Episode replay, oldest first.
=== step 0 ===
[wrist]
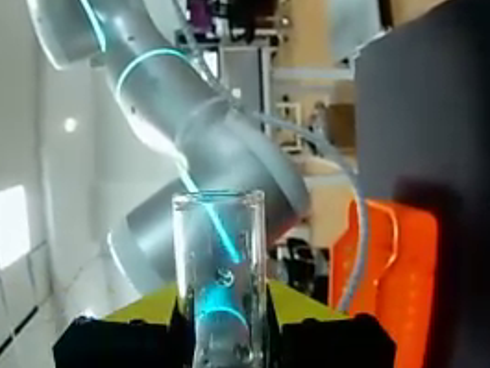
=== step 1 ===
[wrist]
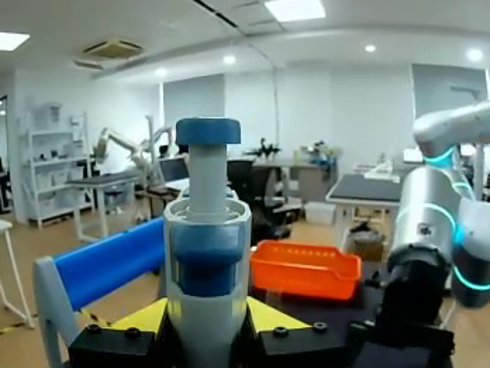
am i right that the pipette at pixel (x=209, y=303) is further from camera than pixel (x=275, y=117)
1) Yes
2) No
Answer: 2)
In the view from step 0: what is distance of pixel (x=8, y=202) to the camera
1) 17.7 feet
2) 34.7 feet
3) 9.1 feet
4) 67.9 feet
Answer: 3)
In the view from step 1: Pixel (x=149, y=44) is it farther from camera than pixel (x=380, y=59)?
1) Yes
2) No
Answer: 2)
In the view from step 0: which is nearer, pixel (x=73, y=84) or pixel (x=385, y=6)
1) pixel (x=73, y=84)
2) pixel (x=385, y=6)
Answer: 2)
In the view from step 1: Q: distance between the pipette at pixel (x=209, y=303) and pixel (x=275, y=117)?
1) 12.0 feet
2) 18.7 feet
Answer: 2)
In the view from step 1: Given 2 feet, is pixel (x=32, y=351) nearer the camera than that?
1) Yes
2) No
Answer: 2)
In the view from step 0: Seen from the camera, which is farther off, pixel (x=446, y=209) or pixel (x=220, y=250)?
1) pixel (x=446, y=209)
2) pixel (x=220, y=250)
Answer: 1)
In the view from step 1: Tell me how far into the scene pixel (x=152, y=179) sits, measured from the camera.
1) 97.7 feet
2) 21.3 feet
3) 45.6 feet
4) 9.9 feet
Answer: 4)
